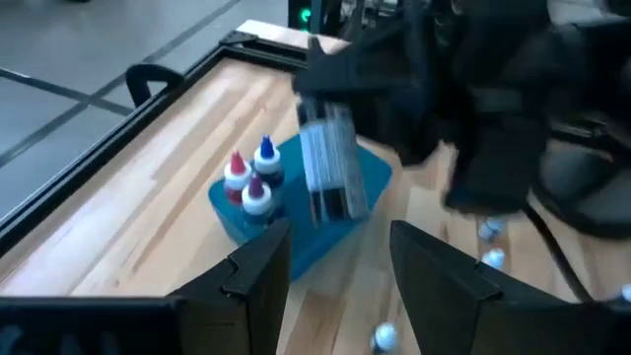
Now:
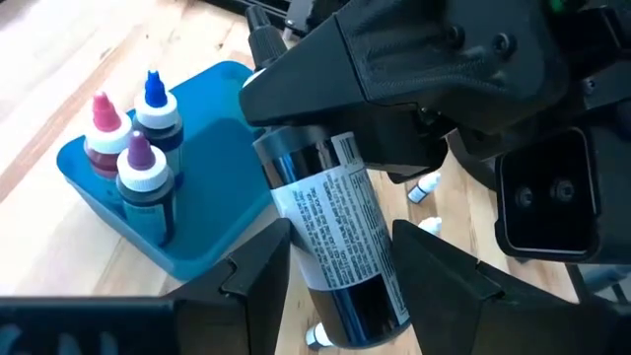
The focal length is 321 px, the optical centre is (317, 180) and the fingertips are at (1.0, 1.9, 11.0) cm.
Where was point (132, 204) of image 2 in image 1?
[249, 224]
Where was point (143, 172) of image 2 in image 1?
[256, 201]
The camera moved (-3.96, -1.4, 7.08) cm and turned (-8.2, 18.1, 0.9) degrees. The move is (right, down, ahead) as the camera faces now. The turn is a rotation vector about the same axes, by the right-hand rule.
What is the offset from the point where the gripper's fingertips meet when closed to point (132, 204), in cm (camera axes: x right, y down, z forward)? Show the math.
Match in image 1: (249, 224)
Lens distortion: small
With the camera's turn undone = (249, 224) rotated by (8.2, -18.1, -0.9) degrees = (133, 182)
Parallax in y = 182 - 204 = -22 px
Pixels from centre = 182 - 180 = 2 px
Depth = (focal length × move down - pixels from centre × move ahead) / parallax = (321 × (-1.4) - 2 × 7.08) / (-22) = (-449.4 - 14.16) / (-22) = -463.56 / (-22) = 21.1 cm
Right of the camera ≈ -12.4 cm
Down from the camera ≈ 1.6 cm
From the fingertips = (right, down, depth) - fingertips = (-12.4, 1.6, 21.1) - (1.0, 1.9, 11.0) = (-13.4, -0.3, 10.1) cm
Between the fingers? no
